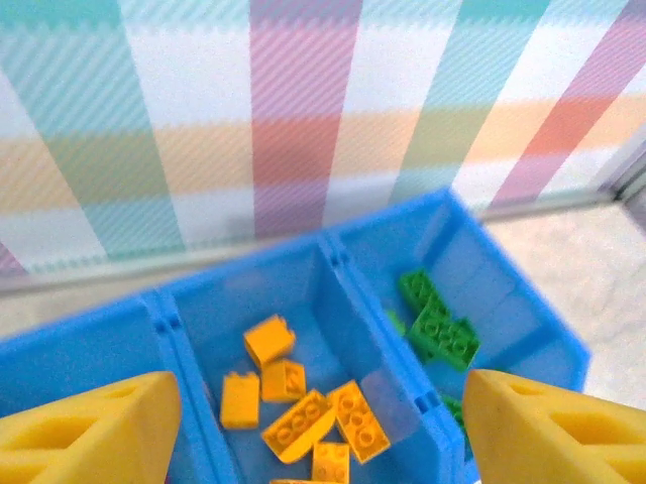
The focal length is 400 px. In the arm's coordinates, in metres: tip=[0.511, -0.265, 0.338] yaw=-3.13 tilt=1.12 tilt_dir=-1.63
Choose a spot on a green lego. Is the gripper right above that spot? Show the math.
Green lego: at (434, 333)
Where the gripper would land: below the picture
Error right in the picture ~ 0.154 m
Error up in the picture ~ 0.140 m
Picture right, in the arm's axes = (cos(yaw), sin(yaw)) = (cos(-3.13), sin(-3.13)) = (-1.000, -0.012)
Picture up, in the arm's axes = (-sin(yaw), cos(yaw)) = (0.012, -1.000)
Move = error right * picture right + error up * picture up = 0.154 * (-1.000, -0.012) + 0.140 * (0.012, -1.000) = (-0.152, -0.142) m
Target = tip + move = (0.511, -0.265) + (-0.152, -0.142) = (0.359, -0.407) m
Distance to move = sqrt((-0.152)**2 + (-0.142)**2) = 0.208 m
Lined up (within 0.02 m)? 0.208 >= 0.02, so no
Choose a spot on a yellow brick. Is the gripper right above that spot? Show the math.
Yellow brick: at (240, 390)
Where the gripper would land: below the picture
Error right in the picture ~ -0.032 m
Error up in the picture ~ 0.084 m
Picture right, in the arm's axes = (cos(yaw), sin(yaw)) = (cos(-3.13), sin(-3.13)) = (-1.000, -0.012)
Picture up, in the arm's axes = (-sin(yaw), cos(yaw)) = (0.012, -1.000)
Move = error right * picture right + error up * picture up = -0.032 * (-1.000, -0.012) + 0.084 * (0.012, -1.000) = (0.033, -0.084) m
Target = tip + move = (0.511, -0.265) + (0.033, -0.084) = (0.544, -0.349) m
Distance to move = sqrt(0.033**2 + (-0.084)**2) = 0.090 m
Lined up (within 0.02 m)? 0.090 >= 0.02, so no
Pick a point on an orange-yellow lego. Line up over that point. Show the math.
Orange-yellow lego: at (270, 340)
Where the gripper would land: below the picture
Error right in the picture ~ -0.008 m
Error up in the picture ~ 0.131 m
Picture right, in the arm's axes = (cos(yaw), sin(yaw)) = (cos(-3.13), sin(-3.13)) = (-1.000, -0.012)
Picture up, in the arm's axes = (-sin(yaw), cos(yaw)) = (0.012, -1.000)
Move = error right * picture right + error up * picture up = -0.008 * (-1.000, -0.012) + 0.131 * (0.012, -1.000) = (0.010, -0.131) m
Target = tip + move = (0.511, -0.265) + (0.010, -0.131) = (0.521, -0.396) m
Distance to move = sqrt(0.010**2 + (-0.131)**2) = 0.131 m
Lined up before the move (within 0.02 m)? 0.131 >= 0.02, so no
